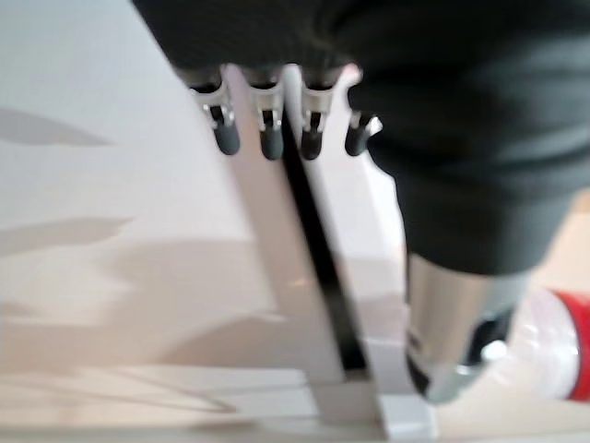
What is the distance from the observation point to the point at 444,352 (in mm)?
88

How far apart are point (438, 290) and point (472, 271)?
1.1 cm

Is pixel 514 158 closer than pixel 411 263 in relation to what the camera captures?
Yes

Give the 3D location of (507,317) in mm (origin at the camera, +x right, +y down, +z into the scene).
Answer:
(54, 21, 76)

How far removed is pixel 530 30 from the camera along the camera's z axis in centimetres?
4.1

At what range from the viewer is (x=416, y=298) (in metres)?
0.085

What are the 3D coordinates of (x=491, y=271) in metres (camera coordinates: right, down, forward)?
(0.044, 0.008, 0.067)

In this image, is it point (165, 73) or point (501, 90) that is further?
point (165, 73)

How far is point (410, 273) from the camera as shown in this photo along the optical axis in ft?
0.269

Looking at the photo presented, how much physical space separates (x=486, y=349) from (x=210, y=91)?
0.459 ft

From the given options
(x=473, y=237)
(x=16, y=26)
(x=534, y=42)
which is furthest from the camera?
(x=16, y=26)

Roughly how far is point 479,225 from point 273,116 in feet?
0.419

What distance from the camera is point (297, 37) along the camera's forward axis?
0.064 metres

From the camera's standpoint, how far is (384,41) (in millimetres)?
51

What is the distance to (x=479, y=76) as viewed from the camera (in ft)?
0.149

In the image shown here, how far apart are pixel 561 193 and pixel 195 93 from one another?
130 millimetres

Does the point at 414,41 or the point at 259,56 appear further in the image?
the point at 259,56

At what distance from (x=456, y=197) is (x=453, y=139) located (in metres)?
0.012

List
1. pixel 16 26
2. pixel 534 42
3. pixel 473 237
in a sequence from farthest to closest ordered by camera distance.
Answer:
pixel 16 26
pixel 473 237
pixel 534 42

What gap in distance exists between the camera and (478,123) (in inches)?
1.94

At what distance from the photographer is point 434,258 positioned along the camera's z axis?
0.073 m

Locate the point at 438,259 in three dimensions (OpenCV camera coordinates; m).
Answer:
(0.034, 0.005, 0.072)

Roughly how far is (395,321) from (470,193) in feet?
0.784
